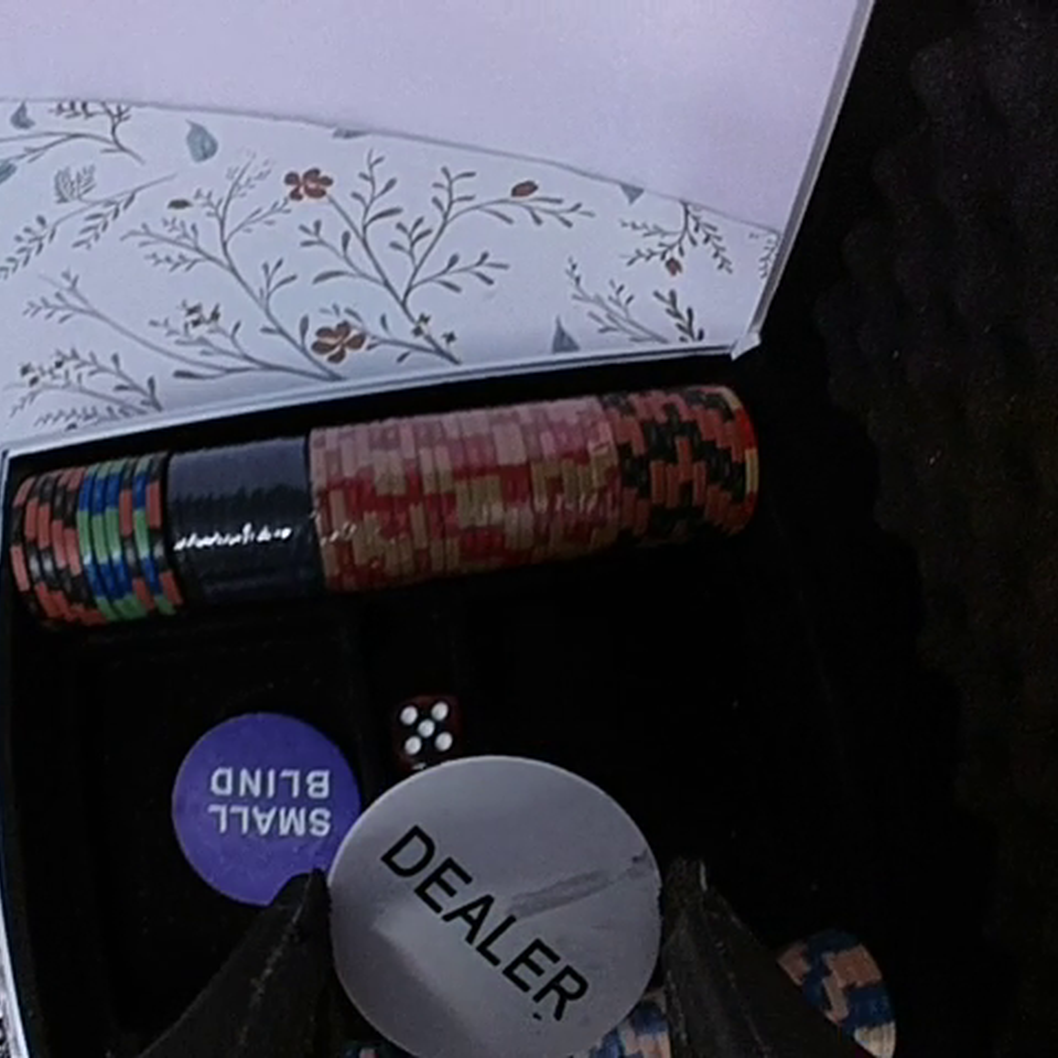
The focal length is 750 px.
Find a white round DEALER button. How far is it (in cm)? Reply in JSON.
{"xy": [497, 887], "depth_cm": 9.3}
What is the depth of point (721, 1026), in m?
0.062
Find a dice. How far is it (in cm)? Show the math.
Position in the image: (428, 717)
Opposite edges: (393, 732), (459, 732)
Span in pixels = 459 - 393 = 66 px
Actual span ≈ 1.5 cm
Depth = focal length * actual span / span in pixels = 750 * 1.5 / 66 = 17.0 cm
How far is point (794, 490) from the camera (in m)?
0.169
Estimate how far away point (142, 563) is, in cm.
15.3
